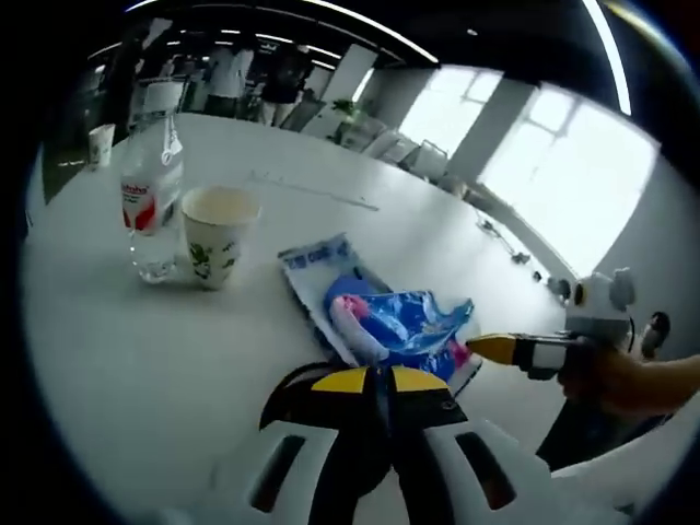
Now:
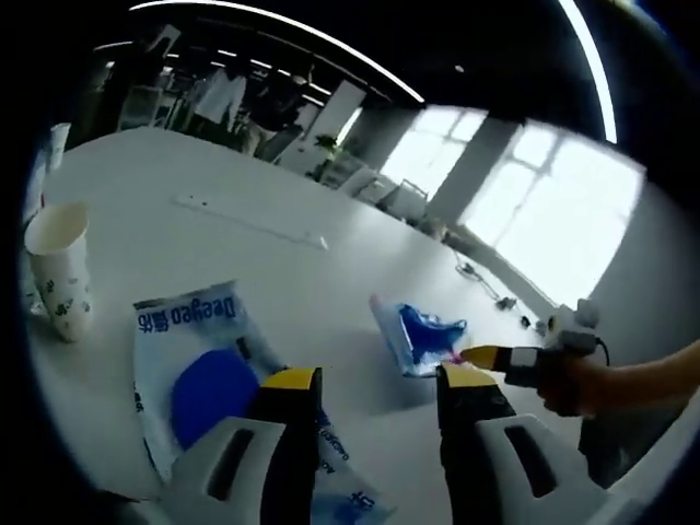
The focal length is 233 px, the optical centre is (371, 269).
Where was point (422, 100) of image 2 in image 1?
[436, 60]
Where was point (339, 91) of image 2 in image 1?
[349, 54]
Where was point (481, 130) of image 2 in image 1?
[498, 91]
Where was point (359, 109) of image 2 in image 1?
[371, 70]
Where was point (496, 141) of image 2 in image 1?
[512, 102]
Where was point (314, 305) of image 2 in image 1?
[384, 249]
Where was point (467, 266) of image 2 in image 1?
[486, 222]
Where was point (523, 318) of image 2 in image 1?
[535, 273]
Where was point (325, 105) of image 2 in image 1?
[336, 68]
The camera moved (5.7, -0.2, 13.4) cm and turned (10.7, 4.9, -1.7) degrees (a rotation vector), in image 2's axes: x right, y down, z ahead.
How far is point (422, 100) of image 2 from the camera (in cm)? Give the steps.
Same point in image 1: (436, 60)
Lens distortion: too large to triangulate
Depth by eye: about 344.8 cm
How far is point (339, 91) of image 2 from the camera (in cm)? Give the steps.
Same point in image 1: (349, 54)
Lens distortion: too large to triangulate
Depth by eye: about 418.0 cm
